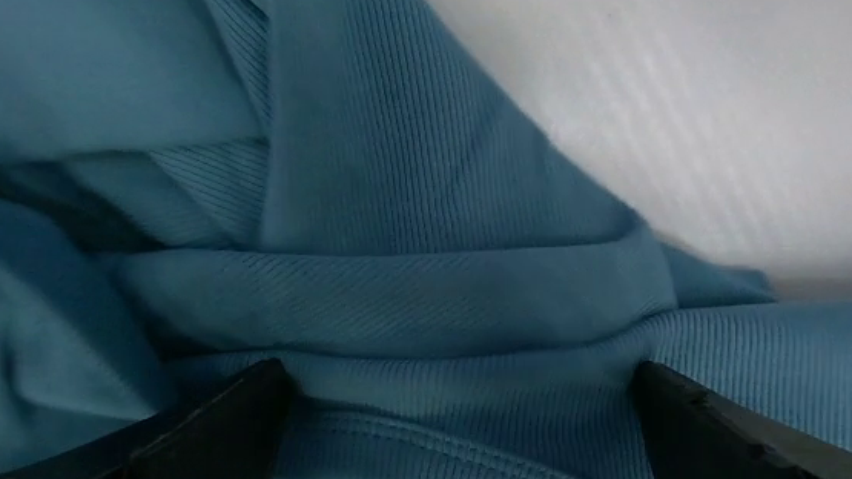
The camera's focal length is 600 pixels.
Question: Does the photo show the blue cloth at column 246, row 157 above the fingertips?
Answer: yes

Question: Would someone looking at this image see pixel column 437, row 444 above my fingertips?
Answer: no

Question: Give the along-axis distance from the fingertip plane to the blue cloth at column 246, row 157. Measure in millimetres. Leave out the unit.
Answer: 32

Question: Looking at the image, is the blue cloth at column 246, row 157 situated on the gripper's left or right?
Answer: left

